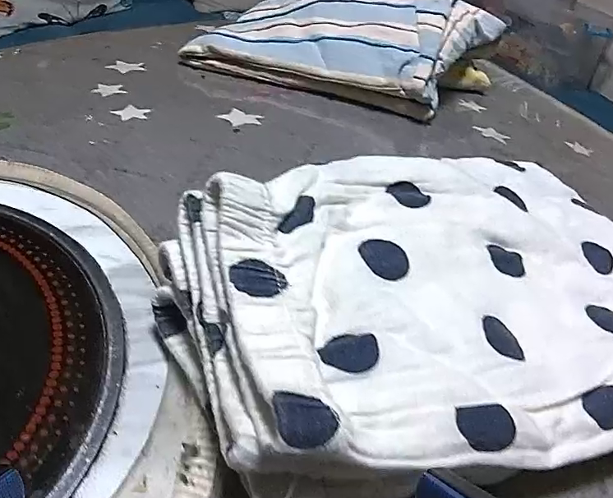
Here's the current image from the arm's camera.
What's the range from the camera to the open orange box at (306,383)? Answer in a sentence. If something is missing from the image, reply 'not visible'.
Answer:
not visible
What's the distance from my viewpoint to the point at (273,369)? Answer in a sentence.
Answer:
The camera is 17.5 centimetres from the point at (273,369).
Give the depth of the worktop at (69,116) relative to the camera. Tell me briefly. If something is missing from the image, reply 'not visible'.
Answer:
Looks like 39.3 centimetres.
Measure the straight-line distance from the point at (267,397) to the point at (80,2). Answer in a sentence.
Answer:
I get 186.9 centimetres.
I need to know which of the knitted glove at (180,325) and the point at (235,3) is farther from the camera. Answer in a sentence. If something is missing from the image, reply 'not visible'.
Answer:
not visible
